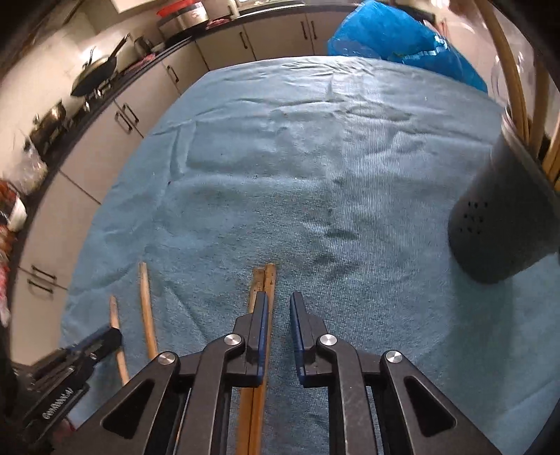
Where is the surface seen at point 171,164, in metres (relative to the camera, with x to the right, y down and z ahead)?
(-0.122, -0.090, 0.218)

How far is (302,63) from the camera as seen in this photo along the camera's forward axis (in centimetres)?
27.3

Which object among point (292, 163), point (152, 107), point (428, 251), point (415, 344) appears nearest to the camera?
point (415, 344)

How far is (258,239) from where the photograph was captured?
6.04 inches

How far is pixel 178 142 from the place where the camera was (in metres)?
0.236

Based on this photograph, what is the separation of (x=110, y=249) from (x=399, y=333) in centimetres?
27.7

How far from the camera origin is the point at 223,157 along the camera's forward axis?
19.9 cm

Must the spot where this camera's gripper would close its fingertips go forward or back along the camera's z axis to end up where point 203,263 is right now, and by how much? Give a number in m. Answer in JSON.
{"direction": "forward", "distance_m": 0.026}

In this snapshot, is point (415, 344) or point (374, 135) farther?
point (374, 135)

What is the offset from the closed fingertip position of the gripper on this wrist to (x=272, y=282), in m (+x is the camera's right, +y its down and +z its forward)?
(-0.004, -0.010, 0.007)

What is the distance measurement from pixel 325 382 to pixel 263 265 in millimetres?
90

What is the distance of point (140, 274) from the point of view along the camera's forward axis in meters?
0.164

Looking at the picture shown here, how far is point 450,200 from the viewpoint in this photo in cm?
13.1

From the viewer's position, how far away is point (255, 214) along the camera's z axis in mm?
163

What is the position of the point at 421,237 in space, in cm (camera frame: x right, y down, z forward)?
(10.3, -0.4, 12.7)

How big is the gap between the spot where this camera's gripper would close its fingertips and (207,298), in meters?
0.051

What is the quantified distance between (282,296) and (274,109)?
0.685ft

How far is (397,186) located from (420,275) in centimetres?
7.2

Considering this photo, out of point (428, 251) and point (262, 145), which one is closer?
point (428, 251)

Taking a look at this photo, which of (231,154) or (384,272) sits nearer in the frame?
(384,272)

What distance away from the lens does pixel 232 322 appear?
0.436ft

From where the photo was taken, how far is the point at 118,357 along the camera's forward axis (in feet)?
0.432

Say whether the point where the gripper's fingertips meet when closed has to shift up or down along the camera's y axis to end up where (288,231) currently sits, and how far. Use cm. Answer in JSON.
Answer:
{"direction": "up", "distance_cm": 4.4}

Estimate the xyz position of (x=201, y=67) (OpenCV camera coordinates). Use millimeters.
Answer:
(-500, -1169, 1014)

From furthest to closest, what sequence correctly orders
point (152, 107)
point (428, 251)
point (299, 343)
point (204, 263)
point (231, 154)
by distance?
point (152, 107), point (231, 154), point (204, 263), point (428, 251), point (299, 343)

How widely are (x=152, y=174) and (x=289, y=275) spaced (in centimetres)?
20.8

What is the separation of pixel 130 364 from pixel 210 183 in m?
0.182
